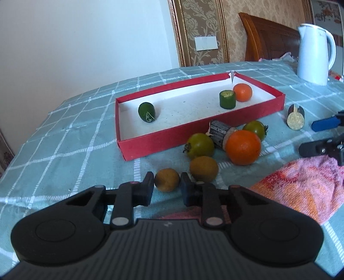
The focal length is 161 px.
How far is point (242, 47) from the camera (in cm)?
102.9
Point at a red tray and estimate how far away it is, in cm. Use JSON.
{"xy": [150, 143], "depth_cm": 20.8}
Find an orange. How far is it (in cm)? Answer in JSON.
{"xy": [243, 92], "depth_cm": 28.8}
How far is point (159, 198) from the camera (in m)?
0.155
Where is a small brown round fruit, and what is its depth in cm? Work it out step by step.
Location: (167, 179)
Edge pixels: (167, 168), (167, 192)
Size in pixels = 192 - 168 = 24 px
True size ~ 2.3 cm
Depth = focal length * true size / size in pixels = 161 * 2.3 / 24 = 15.4 cm
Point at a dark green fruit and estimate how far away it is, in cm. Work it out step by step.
Location: (147, 112)
Edge pixels: (146, 101), (146, 122)
Size in pixels = 122 - 101 = 21 px
True size ~ 3.7 cm
Depth = focal length * true size / size in pixels = 161 * 3.7 / 21 = 28.4 cm
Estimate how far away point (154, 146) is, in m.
0.213
